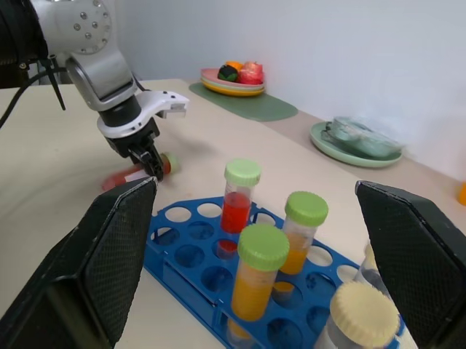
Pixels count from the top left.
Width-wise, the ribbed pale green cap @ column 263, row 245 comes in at 33 mm.
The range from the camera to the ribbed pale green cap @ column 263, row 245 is 191 mm.
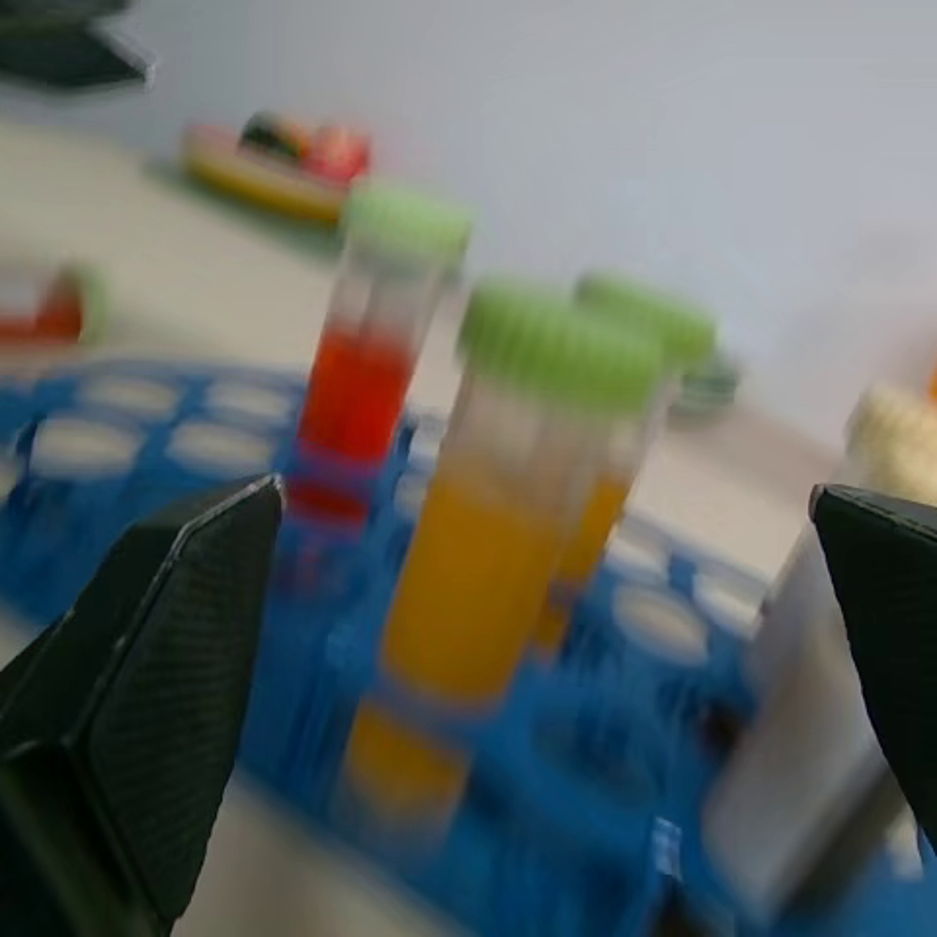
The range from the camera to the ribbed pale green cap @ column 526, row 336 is 117 mm.
